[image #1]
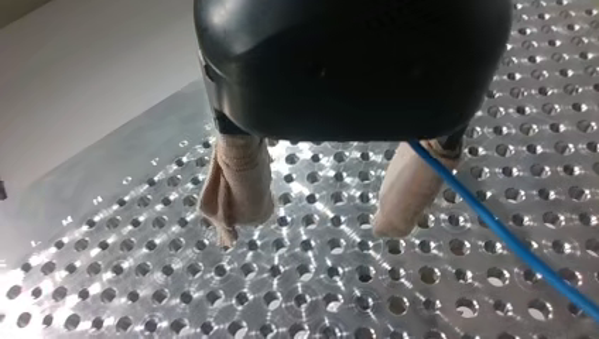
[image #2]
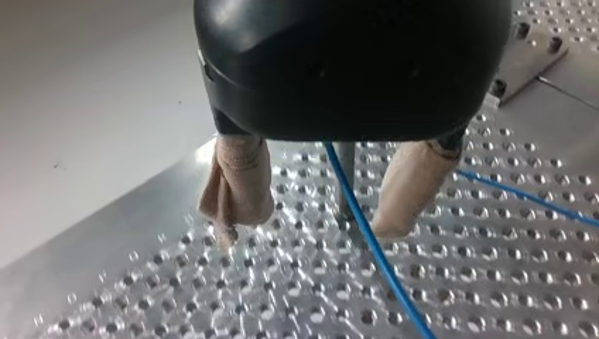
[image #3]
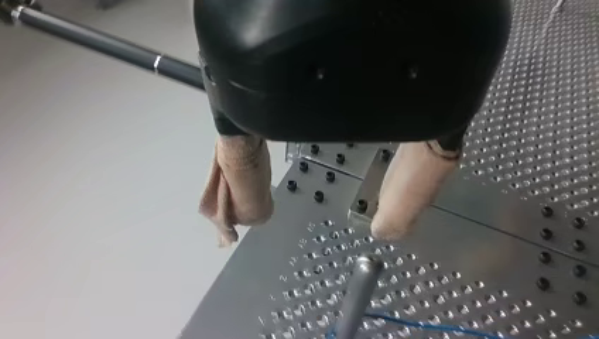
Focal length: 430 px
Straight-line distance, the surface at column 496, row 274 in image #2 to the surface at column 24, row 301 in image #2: 27.7cm.
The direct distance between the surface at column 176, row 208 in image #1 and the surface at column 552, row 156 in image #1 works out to 20.1cm.
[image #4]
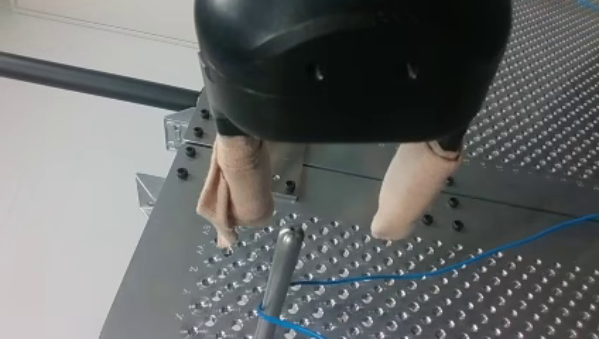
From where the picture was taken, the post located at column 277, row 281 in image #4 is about 21.8cm away.
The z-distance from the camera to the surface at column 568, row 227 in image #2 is 26.2cm.
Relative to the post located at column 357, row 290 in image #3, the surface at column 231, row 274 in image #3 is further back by 15.7cm.
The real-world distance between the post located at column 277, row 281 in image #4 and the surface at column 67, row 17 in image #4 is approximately 182.9cm.
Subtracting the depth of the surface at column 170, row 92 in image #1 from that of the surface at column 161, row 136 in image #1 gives -117.9cm.
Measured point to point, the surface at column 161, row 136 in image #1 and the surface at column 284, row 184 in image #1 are 9.8cm apart.
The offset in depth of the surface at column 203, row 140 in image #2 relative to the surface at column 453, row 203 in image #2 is 5.3cm.
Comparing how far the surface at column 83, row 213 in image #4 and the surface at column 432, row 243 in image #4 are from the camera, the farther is the surface at column 83, row 213 in image #4.
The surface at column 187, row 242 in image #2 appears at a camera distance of 27.4cm.
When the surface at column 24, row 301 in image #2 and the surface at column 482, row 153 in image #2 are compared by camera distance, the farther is the surface at column 482, row 153 in image #2.
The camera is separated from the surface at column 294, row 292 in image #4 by 34.9cm.
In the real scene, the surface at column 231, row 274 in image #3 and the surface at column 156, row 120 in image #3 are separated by 131.7cm, point to point.
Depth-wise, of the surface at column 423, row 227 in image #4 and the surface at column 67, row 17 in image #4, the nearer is the surface at column 423, row 227 in image #4.
